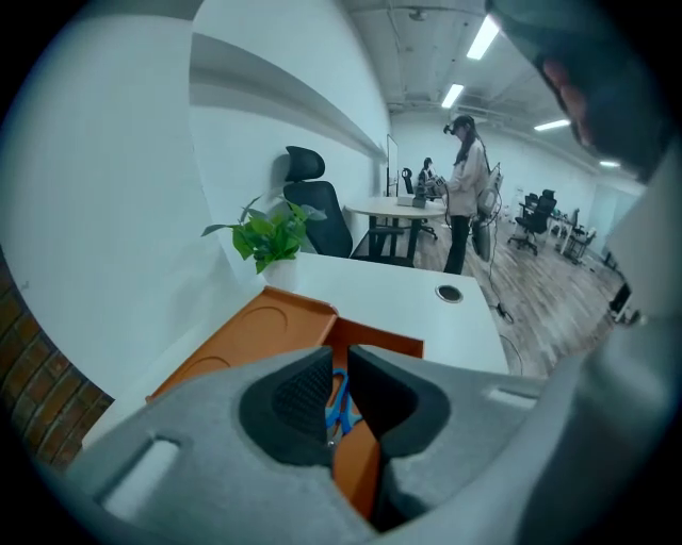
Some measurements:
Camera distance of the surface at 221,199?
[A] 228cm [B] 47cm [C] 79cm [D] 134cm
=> [B]
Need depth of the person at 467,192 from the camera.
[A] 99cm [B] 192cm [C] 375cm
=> [A]
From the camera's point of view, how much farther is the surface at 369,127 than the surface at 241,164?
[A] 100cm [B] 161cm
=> [A]
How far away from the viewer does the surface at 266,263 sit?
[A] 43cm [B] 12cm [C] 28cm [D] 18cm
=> [C]
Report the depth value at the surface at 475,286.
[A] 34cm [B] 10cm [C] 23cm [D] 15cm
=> [A]
